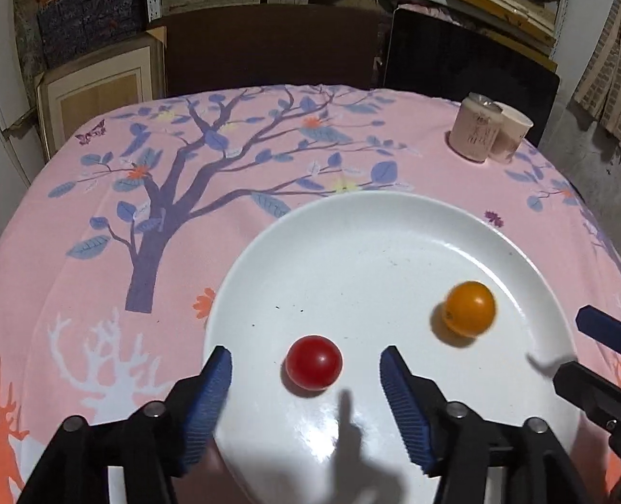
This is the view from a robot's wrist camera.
- pixel x=316, y=431 depth value (cm): 13.7
- camera-to-pixel x=171, y=95 distance (cm): 96.9
- distance camera to pixel x=376, y=422 (cm): 14.2
- real distance pixel x=427, y=246 to pixel x=98, y=229 (cm): 29.4
- distance from pixel x=376, y=422 to pixel x=171, y=95 (cm): 125.2
- d_depth(pixel x=191, y=78, pixel x=98, y=229) (cm): 72.1
- 3D distance between pixel x=316, y=431 and pixel x=191, y=78 (cm): 122.2
